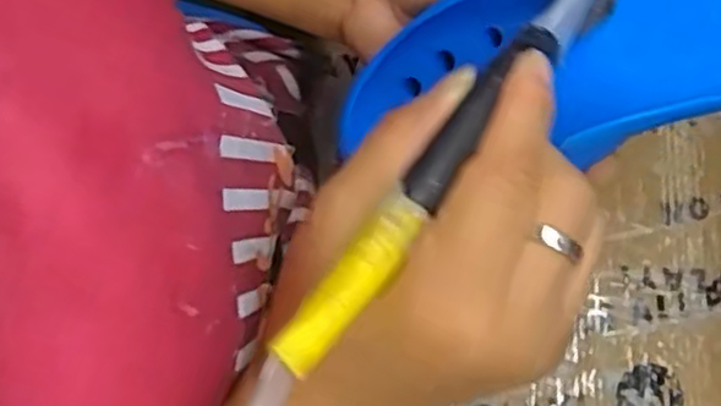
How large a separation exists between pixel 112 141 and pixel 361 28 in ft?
0.481

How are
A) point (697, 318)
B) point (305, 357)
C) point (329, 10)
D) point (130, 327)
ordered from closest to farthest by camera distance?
point (305, 357) < point (130, 327) < point (329, 10) < point (697, 318)

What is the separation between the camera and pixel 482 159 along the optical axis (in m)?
0.205

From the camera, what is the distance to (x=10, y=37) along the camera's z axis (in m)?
0.194

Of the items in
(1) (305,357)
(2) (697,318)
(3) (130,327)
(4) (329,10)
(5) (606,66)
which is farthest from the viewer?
(2) (697,318)

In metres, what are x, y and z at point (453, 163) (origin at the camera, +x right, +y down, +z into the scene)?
(0.024, -0.010, 0.211)

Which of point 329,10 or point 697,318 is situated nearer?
point 329,10

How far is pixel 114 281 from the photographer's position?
0.686 ft

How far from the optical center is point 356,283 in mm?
195

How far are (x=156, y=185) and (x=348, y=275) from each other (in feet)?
0.200

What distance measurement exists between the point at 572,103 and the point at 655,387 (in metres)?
0.206

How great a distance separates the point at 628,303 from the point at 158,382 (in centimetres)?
27.2

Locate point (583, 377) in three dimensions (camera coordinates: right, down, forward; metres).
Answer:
(0.113, 0.089, 0.413)

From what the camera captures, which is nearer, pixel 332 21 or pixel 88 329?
pixel 88 329

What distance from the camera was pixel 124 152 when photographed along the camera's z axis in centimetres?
21.5

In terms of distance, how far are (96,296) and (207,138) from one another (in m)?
0.060

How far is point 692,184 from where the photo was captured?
1.365 feet

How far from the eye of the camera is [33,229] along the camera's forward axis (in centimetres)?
19.4

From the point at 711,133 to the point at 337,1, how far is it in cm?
21.8

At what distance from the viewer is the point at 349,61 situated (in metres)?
0.444

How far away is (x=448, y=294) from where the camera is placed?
194 millimetres

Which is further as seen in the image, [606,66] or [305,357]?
[606,66]

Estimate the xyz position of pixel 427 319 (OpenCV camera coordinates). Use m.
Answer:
(0.016, 0.028, 0.195)
